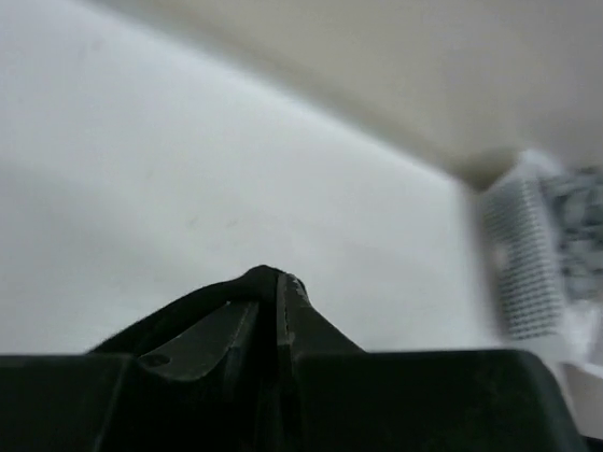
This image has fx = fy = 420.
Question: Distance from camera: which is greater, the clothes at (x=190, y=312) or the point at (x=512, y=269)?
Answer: point at (x=512, y=269)

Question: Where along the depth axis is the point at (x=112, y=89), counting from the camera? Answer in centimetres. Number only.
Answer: 41.5

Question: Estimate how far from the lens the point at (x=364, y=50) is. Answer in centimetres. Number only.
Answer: 52.4

